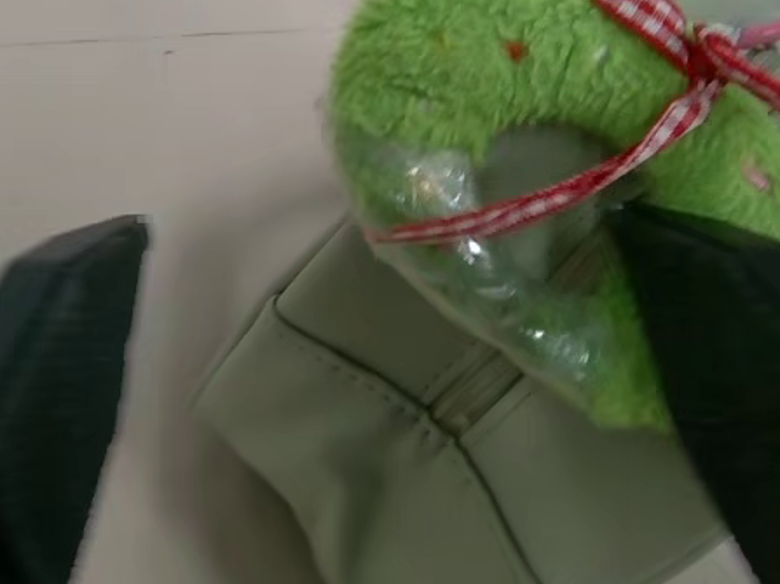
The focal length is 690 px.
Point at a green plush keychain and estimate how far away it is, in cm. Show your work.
Location: (485, 47)
Endpoints: (467, 329), (695, 25)
Size in pixels = √((695 - 467)² + (329 - 25)²) = 380 px
True size ≈ 5.6 cm
Depth = focal length × true size / size in pixels = 690 × 5.6 / 380 = 10.2 cm
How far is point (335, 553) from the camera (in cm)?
15.9
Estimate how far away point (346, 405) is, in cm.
15.1
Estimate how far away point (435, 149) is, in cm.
10.1
